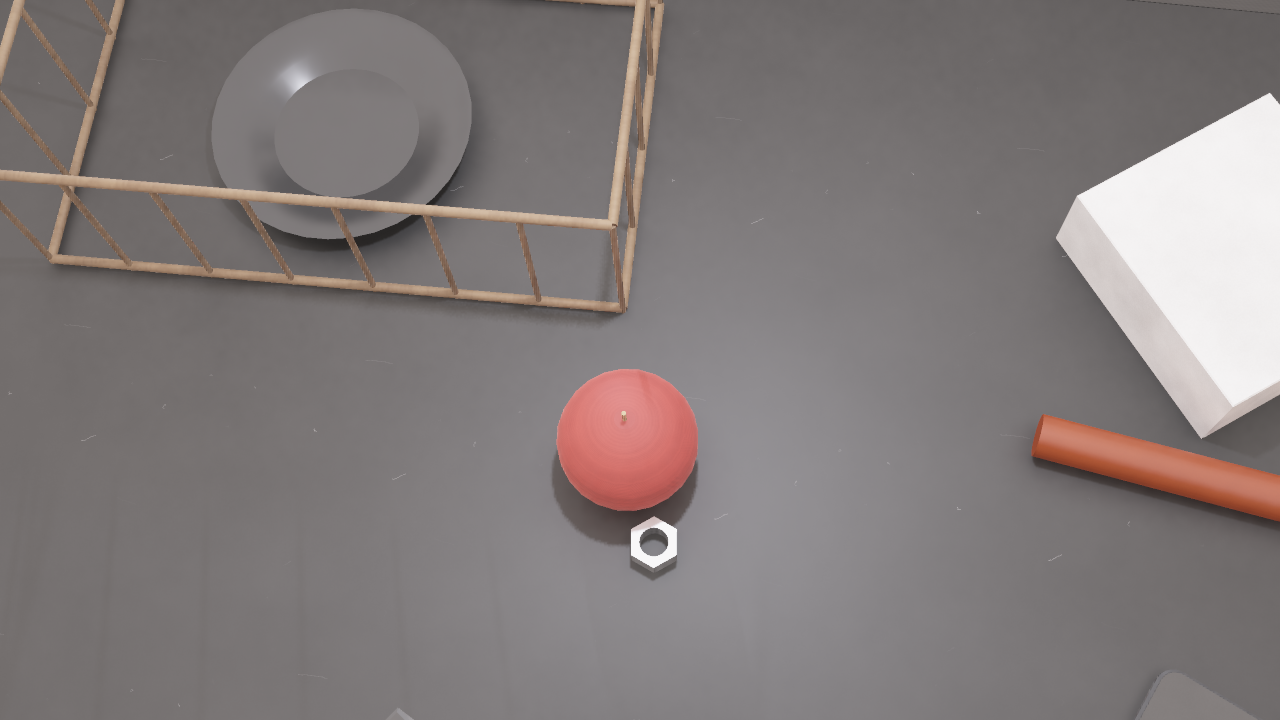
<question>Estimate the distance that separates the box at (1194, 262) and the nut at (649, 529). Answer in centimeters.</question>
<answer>Around 34.1 cm.</answer>
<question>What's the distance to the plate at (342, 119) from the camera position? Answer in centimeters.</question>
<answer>Around 97.3 cm.</answer>
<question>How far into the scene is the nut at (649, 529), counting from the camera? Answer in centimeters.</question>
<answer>Around 86.3 cm.</answer>
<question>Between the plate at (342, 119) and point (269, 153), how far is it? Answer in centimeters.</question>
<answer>Around 5.1 cm.</answer>
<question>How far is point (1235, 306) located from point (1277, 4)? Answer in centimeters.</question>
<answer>Around 70.5 cm.</answer>
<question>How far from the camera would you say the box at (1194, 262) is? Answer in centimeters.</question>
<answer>Around 85.8 cm.</answer>
